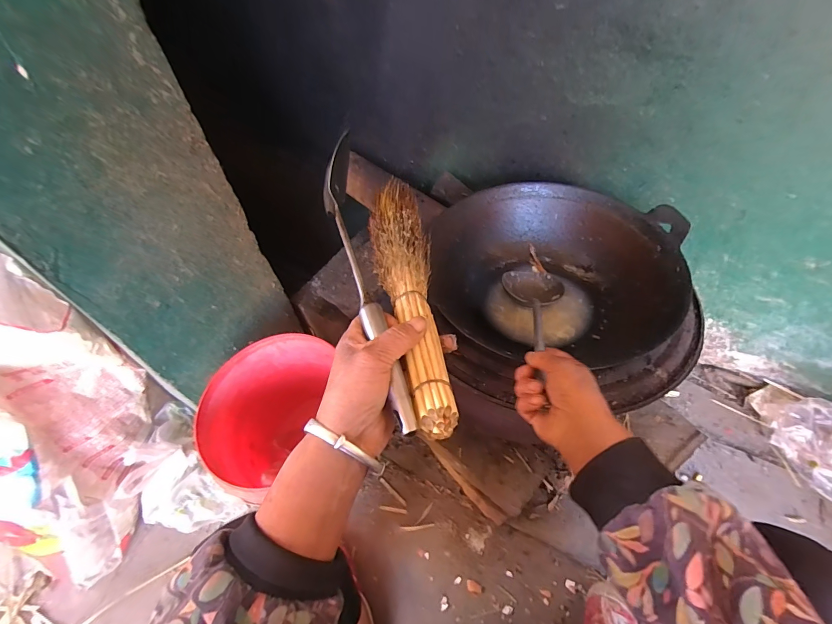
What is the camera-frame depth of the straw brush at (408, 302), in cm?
35.5
